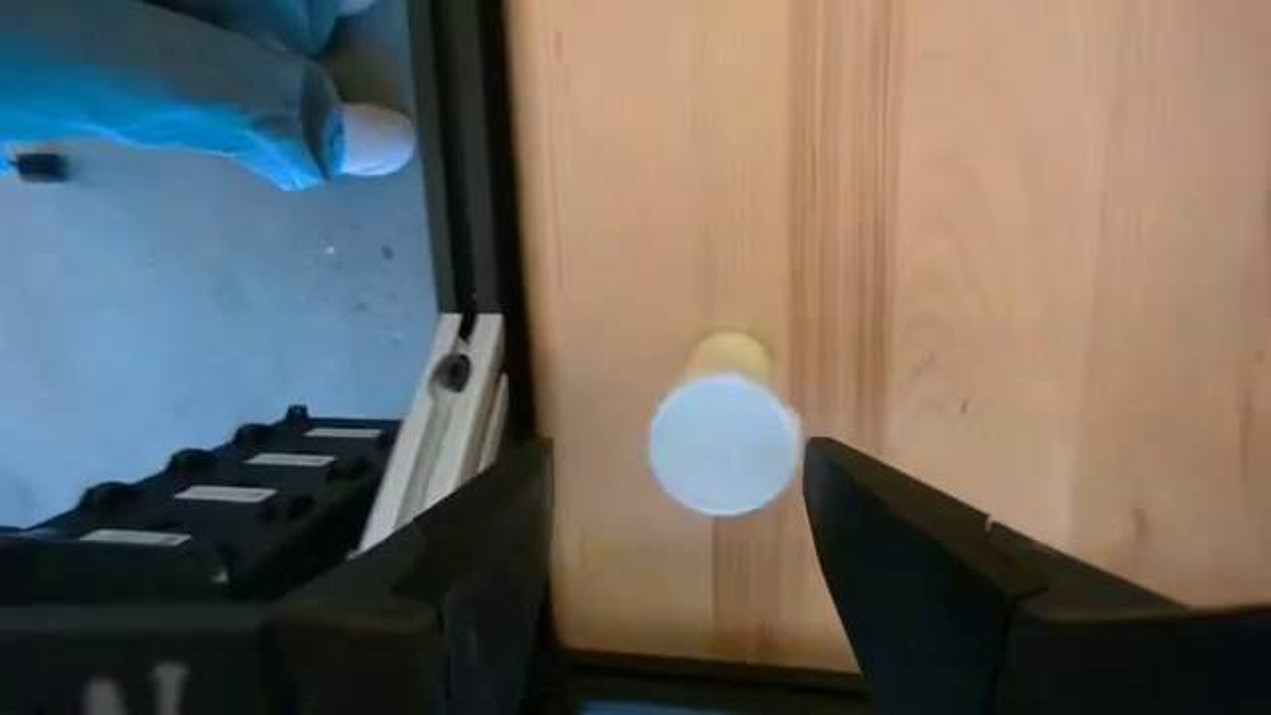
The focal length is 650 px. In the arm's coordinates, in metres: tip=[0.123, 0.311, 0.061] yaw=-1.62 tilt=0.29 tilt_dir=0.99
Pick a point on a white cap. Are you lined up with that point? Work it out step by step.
White cap: at (723, 441)
Spot straight below the gripper: (702, 455)
Error right in the picture ≈ 0.004 m
Error up in the picture ≈ 0.003 m
Picture right, in the arm's axes = (cos(yaw), sin(yaw)) = (cos(-1.62), sin(-1.62)) = (-0.049, -0.999)
Picture up, in the arm's axes = (-sin(yaw), cos(yaw)) = (0.999, -0.049)
Move = error right × picture right + error up × picture up = 0.004 × (-0.049, -0.999) + 0.003 × (0.999, -0.049) = (0.003, -0.004) m
Target = tip + move = (0.123, 0.311) + (0.003, -0.004) = (0.126, 0.307) m
Length of the move = √(0.003² + (-0.004)²) = 0.005 m
Lined up (within 0.02 m)? 0.005 < 0.02, so yes
